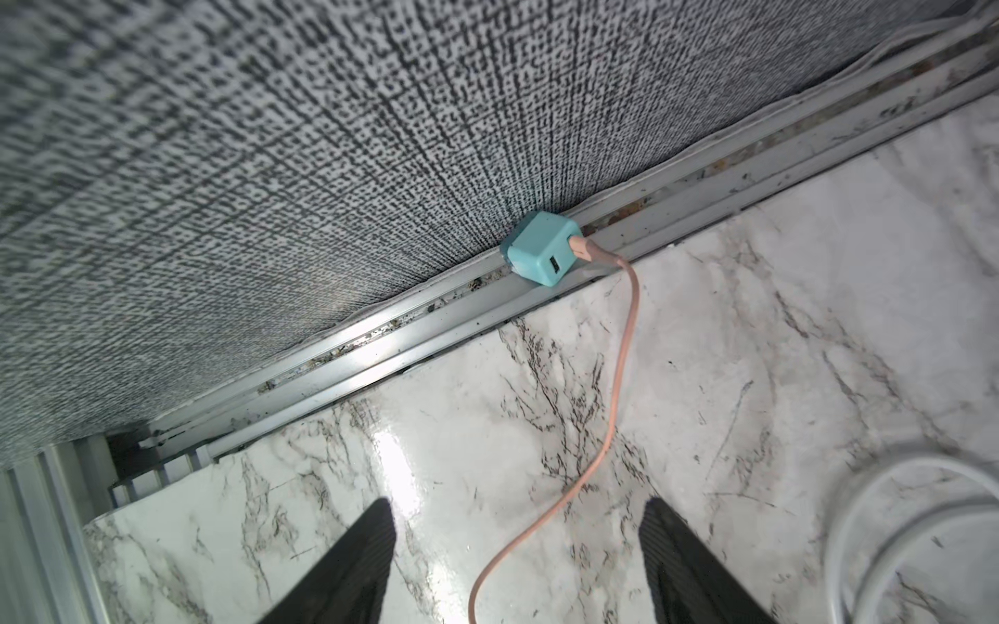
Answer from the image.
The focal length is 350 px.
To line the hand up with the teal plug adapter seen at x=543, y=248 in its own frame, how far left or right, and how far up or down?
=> right 20 millimetres / up 27 millimetres
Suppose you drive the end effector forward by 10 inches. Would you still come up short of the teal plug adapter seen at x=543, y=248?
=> no
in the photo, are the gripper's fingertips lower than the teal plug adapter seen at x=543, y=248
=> yes
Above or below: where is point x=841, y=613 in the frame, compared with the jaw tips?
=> below
